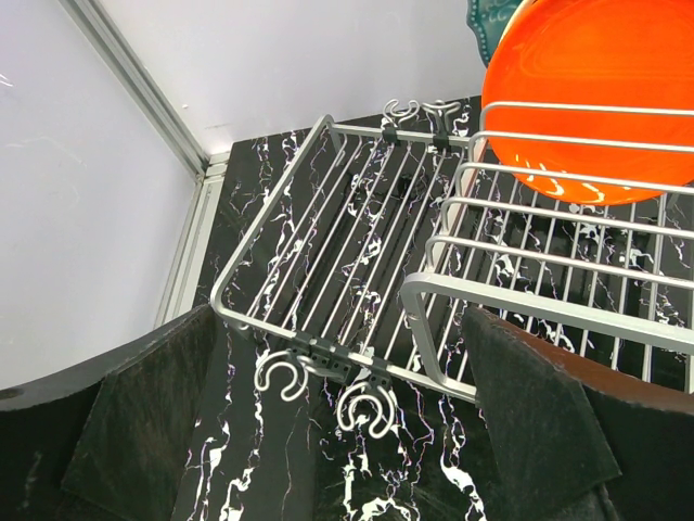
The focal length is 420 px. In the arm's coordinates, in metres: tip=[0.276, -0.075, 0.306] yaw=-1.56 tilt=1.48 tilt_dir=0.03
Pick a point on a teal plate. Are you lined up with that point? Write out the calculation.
Teal plate: pixel (492, 22)
Going straight down, the gripper lands at: (423, 467)
Gap right in the image ≈ 0.099 m
Gap up in the image ≈ 0.246 m
Image right, in the arm's axes = (cos(yaw), sin(yaw)) = (cos(-1.56), sin(-1.56)) = (0.011, -1.000)
Image up, in the arm's axes = (-sin(yaw), cos(yaw)) = (1.000, 0.011)
Move = gap right × image right + gap up × image up = 0.099 × (0.011, -1.000) + 0.246 × (1.000, 0.011) = (0.247, -0.096) m
Target = tip + move = (0.276, -0.075) + (0.247, -0.096) = (0.523, -0.171) m
Length of the move = √(0.247² + (-0.096)²) = 0.265 m
Lined up (within 0.02 m)? 0.265 ≥ 0.02, so no
